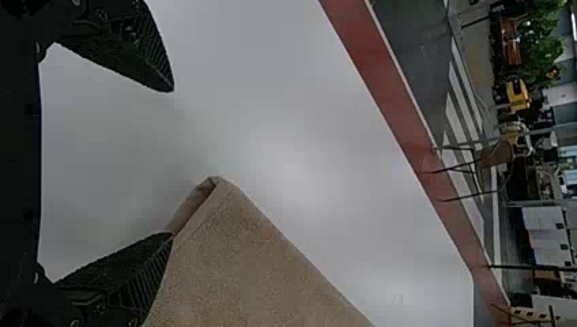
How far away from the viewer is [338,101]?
492 mm

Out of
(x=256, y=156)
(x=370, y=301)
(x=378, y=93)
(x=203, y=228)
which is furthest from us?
(x=378, y=93)

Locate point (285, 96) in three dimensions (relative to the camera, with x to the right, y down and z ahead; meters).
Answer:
(-0.005, -0.088, 0.392)

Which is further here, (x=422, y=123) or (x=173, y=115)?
(x=422, y=123)

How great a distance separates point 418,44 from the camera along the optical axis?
3804mm

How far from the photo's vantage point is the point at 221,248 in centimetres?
27.3

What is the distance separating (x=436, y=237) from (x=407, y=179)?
0.679 ft

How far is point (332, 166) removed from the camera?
0.450 meters

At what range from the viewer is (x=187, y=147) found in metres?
0.275

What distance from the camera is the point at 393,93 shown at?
2.903 meters

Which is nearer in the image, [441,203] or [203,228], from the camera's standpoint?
[203,228]

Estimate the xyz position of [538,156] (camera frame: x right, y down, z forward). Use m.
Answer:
(6.235, -0.156, 7.286)

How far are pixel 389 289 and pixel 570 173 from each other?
29.797 ft

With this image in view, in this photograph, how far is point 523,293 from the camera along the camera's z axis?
579.7 cm

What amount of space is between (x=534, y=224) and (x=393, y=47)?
7035 mm

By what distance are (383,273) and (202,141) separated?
0.403m

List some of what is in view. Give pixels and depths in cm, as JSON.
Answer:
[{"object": "towel", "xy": [252, 266], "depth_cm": 29.6}]

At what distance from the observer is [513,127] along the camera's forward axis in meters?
7.328
